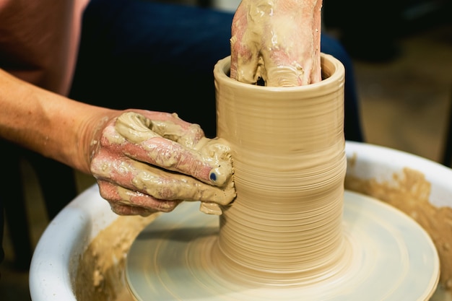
Need to know the nearer one: the surface at <409, 190> or the cylindrical clay pot. Answer: The cylindrical clay pot
Need to know the nearer one: the surface at <276, 144> or the surface at <448, 228>. Answer: The surface at <276, 144>
Camera distance of the surface at <71, 142>? Answer: 90.5 cm
Estimate how far the surface at <448, 228> lies from the cylindrical clay pot at <284, 179> in the physical scene. Answer: 25.5 cm
How far would I have to move to get from the surface at <409, 190> to the surface at <71, 142> in a straight line? Answer: 39.2 cm
